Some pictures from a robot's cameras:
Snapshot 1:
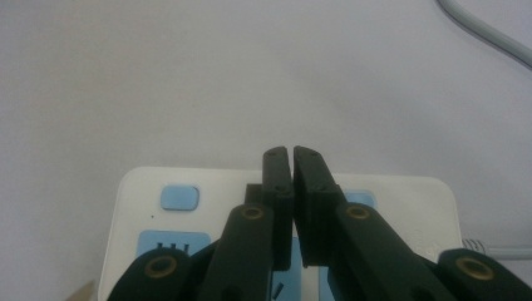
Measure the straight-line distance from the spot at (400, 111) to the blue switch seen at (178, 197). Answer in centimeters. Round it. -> 15 cm
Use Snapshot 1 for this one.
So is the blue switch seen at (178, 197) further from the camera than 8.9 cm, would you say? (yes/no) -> Yes
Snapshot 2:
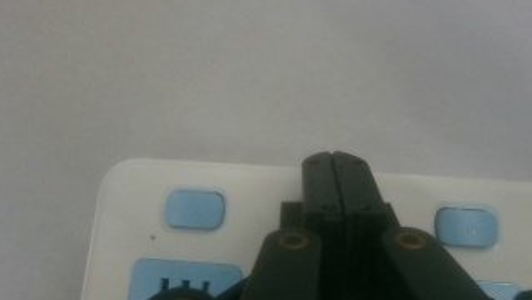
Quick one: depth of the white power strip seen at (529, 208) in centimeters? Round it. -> 10 cm
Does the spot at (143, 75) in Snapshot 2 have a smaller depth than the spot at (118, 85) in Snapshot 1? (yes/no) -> Yes
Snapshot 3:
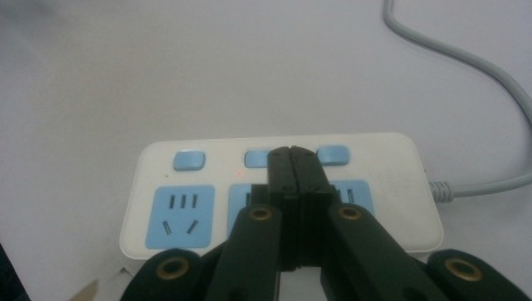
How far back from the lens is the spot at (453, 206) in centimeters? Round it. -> 17 cm
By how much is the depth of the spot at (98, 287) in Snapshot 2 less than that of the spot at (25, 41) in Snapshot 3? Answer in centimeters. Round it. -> 16 cm
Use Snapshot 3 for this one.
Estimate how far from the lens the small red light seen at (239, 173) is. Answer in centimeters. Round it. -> 16 cm
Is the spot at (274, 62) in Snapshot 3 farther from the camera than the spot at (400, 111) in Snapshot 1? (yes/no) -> Yes
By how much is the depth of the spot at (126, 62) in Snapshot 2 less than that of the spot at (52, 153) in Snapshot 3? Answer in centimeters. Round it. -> 4 cm
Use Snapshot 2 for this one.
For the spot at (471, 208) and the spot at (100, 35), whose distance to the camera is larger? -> The spot at (100, 35)
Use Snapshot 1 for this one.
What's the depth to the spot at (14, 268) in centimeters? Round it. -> 15 cm
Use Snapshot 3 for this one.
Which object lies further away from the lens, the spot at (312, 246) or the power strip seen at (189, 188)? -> The power strip seen at (189, 188)
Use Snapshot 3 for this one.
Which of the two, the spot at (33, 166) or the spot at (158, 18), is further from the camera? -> The spot at (158, 18)
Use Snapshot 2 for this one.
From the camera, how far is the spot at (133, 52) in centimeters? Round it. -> 16 cm
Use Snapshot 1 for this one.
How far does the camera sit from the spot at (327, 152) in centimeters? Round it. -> 17 cm
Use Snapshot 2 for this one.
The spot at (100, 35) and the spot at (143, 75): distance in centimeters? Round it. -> 3 cm
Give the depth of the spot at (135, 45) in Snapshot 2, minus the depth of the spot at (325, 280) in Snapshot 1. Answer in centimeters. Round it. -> 4 cm
